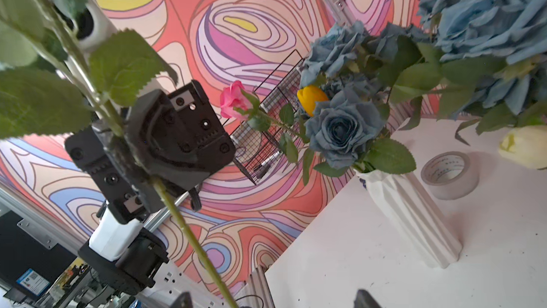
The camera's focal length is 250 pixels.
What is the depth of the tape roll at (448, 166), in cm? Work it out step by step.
Physical span ~ 10.6 cm
Edge pixels: (436, 155), (463, 195)
Apparent span = sqrt((463 - 436)**2 + (195 - 155)**2) = 48 px
Depth = focal length * physical span / apparent span = 250 * 10.6 / 48 = 55.2 cm
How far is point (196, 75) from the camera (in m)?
0.730
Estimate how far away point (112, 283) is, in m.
0.429
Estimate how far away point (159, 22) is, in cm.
68.5
